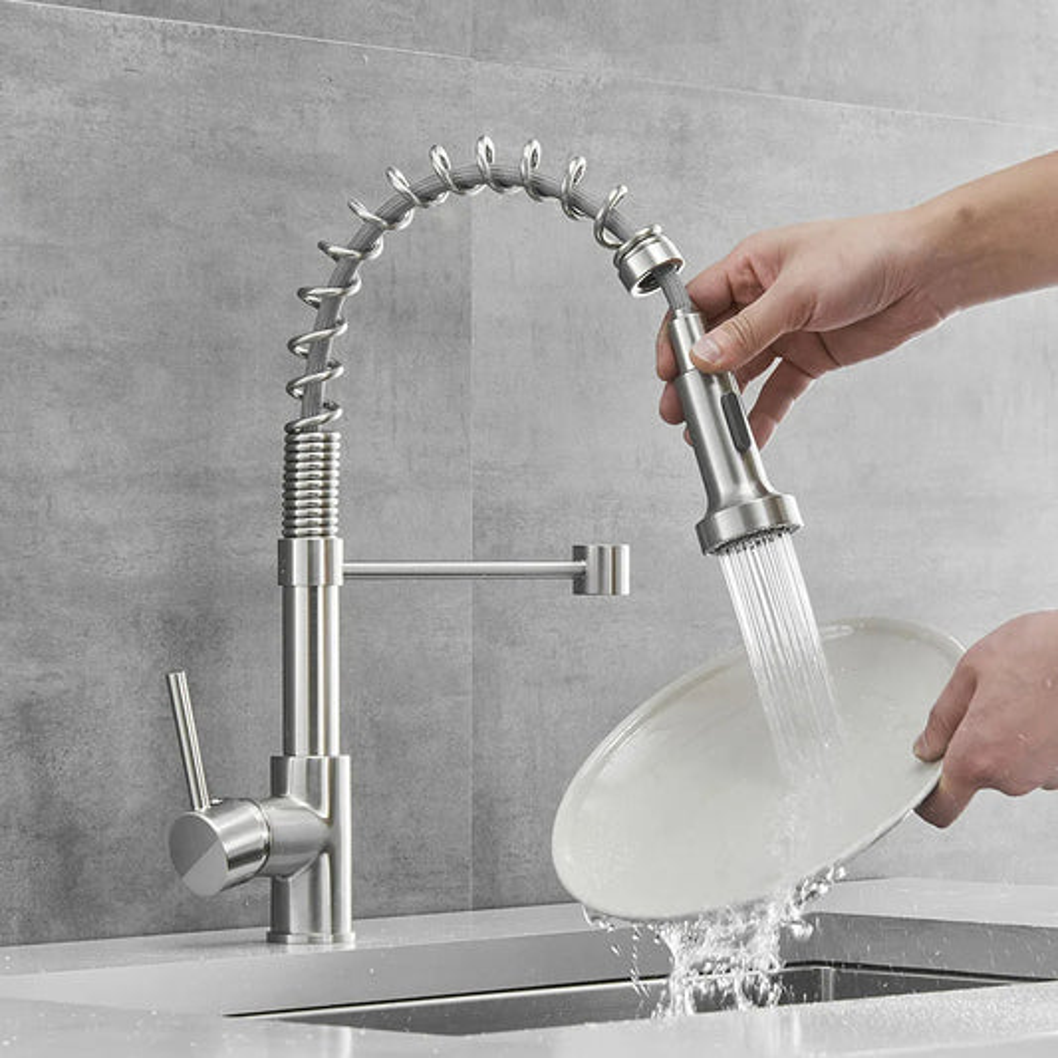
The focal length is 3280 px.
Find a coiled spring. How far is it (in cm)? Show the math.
Pixel: (399, 219)
Edges: (288, 390), (586, 163)
Size in pixels = sqrt((586 - 288)^2 + (390 - 163)^2) = 375 px
Physical size ≈ 20.4 cm
Distance from the camera = focal length * physical size / size in pixels = 3280 * 20.4 / 375 = 178.4 cm
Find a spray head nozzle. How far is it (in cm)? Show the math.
Pixel: (725, 451)
Edges: (677, 310), (753, 534)
Size in pixels = sqrt((753 - 677)^2 + (534 - 310)^2) = 237 px
Physical size ≈ 11.4 cm
Distance from the camera = focal length * physical size / size in pixels = 3280 * 11.4 / 237 = 157.8 cm
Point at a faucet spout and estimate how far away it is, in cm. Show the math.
Pixel: (318, 554)
Edges: (217, 888), (622, 185)
Size in pixels = sqrt((622 - 217)^2 + (888 - 185)^2) = 811 px
Physical size ≈ 43.4 cm
Distance from the camera = focal length * physical size / size in pixels = 3280 * 43.4 / 811 = 175.5 cm
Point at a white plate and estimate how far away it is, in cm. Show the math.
Pixel: (731, 785)
Edges: (560, 876), (961, 654)
Size in pixels = sqrt((961 - 560)^2 + (876 - 654)^2) = 458 px
Physical size ≈ 22.8 cm
Distance from the camera = focal length * physical size / size in pixels = 3280 * 22.8 / 458 = 163.3 cm
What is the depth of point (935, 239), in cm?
169.9
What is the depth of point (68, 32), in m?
1.808
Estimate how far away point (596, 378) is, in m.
1.995
